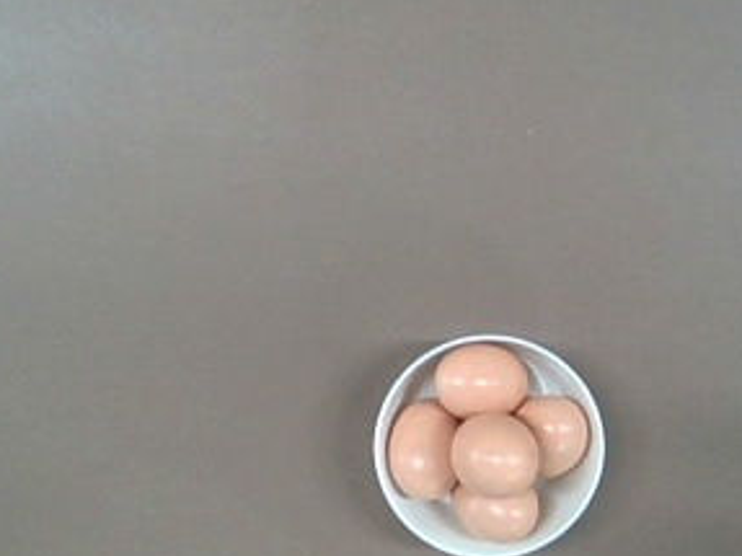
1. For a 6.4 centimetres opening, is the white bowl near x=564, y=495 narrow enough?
no
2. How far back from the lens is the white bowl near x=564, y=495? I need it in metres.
0.529
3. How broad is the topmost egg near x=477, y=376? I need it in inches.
1.9
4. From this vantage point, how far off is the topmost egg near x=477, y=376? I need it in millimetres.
513
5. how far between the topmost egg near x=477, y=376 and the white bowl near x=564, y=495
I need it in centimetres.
8.2
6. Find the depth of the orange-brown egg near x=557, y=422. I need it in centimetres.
51.6
